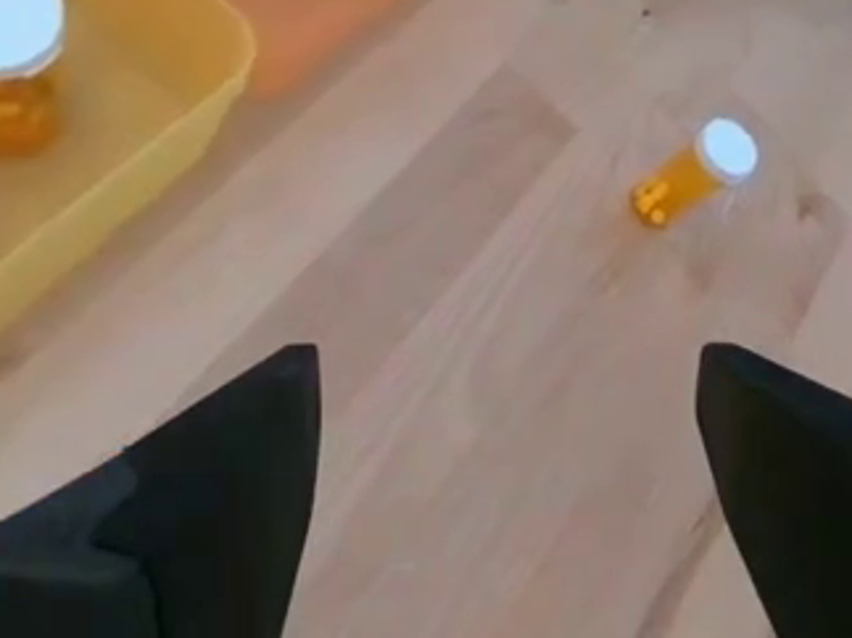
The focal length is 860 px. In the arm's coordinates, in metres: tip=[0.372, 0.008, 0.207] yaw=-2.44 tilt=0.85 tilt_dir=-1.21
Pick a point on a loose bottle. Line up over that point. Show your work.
Loose bottle: at (692, 175)
Where the gripper would land: (244, 542)
Offset right in the image ≈ 0.164 m
Offset up in the image ≈ 0.148 m
Image right, in the arm's axes = (cos(yaw), sin(yaw)) = (cos(-2.44), sin(-2.44)) = (-0.764, -0.645)
Image up, in the arm's axes = (-sin(yaw), cos(yaw)) = (0.645, -0.764)
Move = offset right × image right + offset up × image up = 0.164 × (-0.764, -0.645) + 0.148 × (0.645, -0.764) = (-0.030, -0.219) m
Target = tip + move = (0.372, 0.008) + (-0.030, -0.219) = (0.342, -0.211) m
Length of the move = √((-0.030)² + (-0.219)²) = 0.221 m
Lined up before moving (within 0.02 m)? 0.221 ≥ 0.02, so no
